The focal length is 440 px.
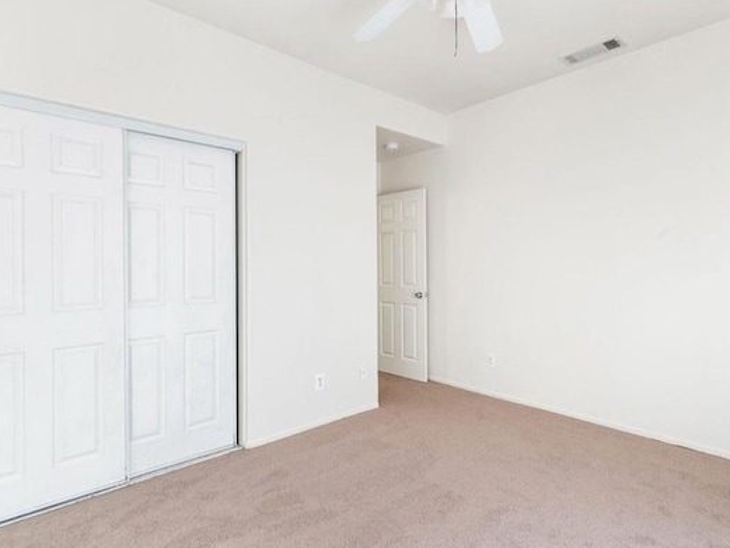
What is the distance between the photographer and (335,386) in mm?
3418

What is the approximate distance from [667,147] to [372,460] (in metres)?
2.80

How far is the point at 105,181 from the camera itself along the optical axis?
7.83 feet

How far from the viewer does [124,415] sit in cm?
246

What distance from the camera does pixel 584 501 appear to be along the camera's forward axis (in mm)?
2176

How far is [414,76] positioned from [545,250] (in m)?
1.73

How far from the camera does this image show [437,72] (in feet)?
11.0

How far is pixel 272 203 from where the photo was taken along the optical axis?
3.03 meters

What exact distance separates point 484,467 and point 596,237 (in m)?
1.87

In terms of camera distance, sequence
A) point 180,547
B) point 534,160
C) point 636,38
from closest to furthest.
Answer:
point 180,547 < point 636,38 < point 534,160

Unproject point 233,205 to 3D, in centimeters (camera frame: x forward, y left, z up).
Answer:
(293, 85, 45)

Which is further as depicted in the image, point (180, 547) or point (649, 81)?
point (649, 81)

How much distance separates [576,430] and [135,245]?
314 centimetres

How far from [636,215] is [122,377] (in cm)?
340

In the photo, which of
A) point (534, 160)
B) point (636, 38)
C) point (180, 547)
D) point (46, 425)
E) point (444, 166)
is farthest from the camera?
point (444, 166)

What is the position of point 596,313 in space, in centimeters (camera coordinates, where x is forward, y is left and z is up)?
(325, -174, -29)

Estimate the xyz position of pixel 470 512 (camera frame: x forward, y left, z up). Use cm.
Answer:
(211, -51, -114)

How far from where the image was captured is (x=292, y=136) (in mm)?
3148

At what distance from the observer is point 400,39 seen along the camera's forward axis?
2.90 metres

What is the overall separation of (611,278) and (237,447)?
2.86 metres

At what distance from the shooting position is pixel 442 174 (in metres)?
4.36

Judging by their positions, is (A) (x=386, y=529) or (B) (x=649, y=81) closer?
(A) (x=386, y=529)

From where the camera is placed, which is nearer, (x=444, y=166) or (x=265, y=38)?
(x=265, y=38)
